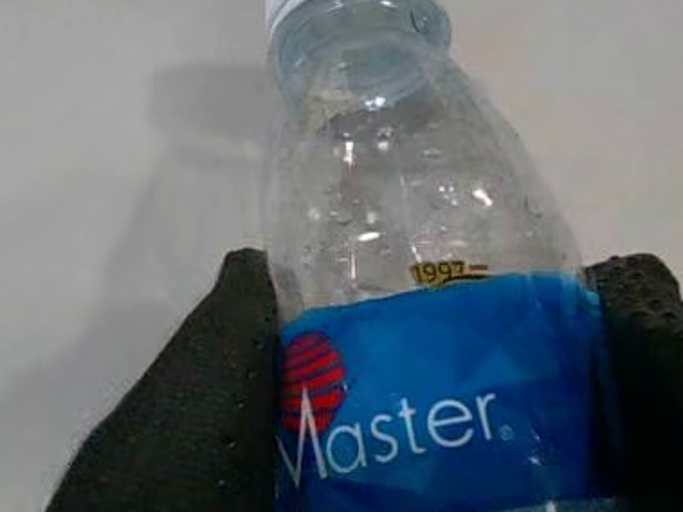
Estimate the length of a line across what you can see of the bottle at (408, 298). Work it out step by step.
Actual size ≈ 3.9 cm
Edge pixels: (279, 301), (594, 296)
Size in the image = √((594 − 279)² + (301 − 296)²) = 315 px
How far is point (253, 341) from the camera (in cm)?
7.8
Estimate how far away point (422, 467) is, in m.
0.074
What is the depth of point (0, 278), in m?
0.140
